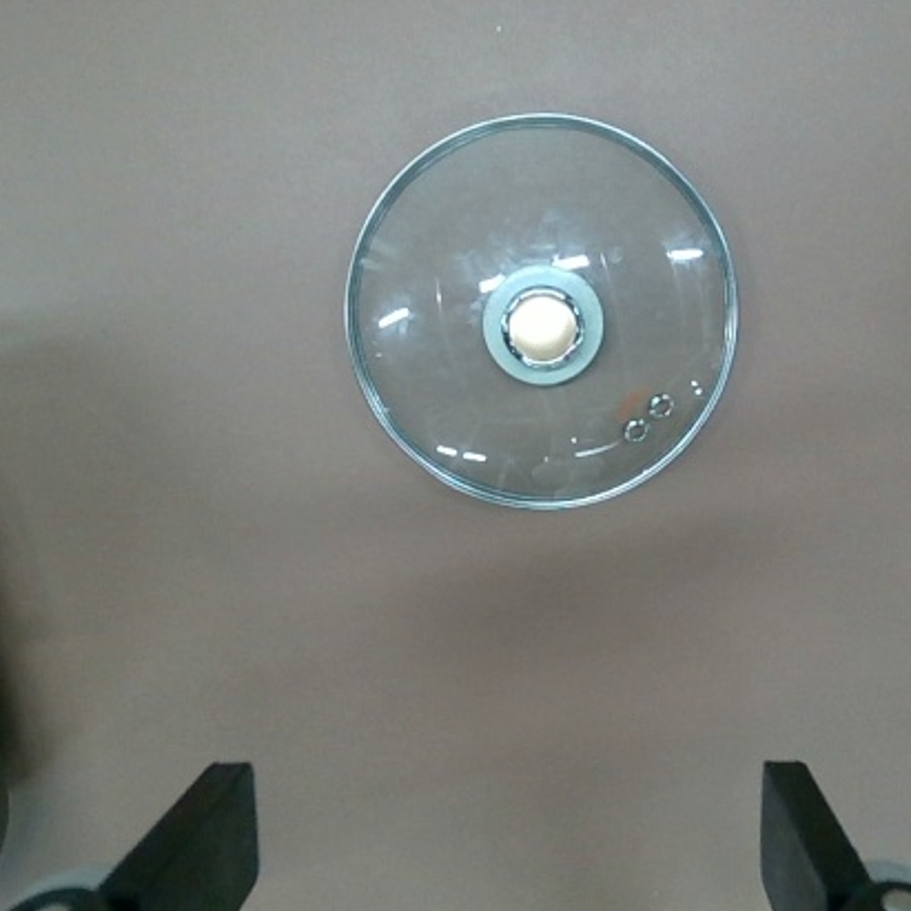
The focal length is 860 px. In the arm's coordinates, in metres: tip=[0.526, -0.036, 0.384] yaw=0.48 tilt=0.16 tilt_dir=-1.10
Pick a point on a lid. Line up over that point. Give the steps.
Lid: pixel (541, 287)
Spot straight below the gripper: (548, 404)
Offset right in the picture: about -0.001 m
Offset up in the picture: about 0.075 m
Picture right, in the arm's axes = (cos(yaw), sin(yaw)) = (cos(0.48), sin(0.48)) = (0.887, 0.462)
Picture up, in the arm's axes = (-sin(yaw), cos(yaw)) = (-0.462, 0.887)
Move = offset right * picture right + offset up * picture up = -0.001 * (0.887, 0.462) + 0.075 * (-0.462, 0.887) = (-0.036, 0.066) m
New position = tip + move = (0.526, -0.036) + (-0.036, 0.066) = (0.490, 0.030) m
Distance to move = sqrt((-0.036)^2 + 0.066^2) = 0.075 m
Lined up before the move (within 0.02 m)? 0.075 >= 0.02, so no
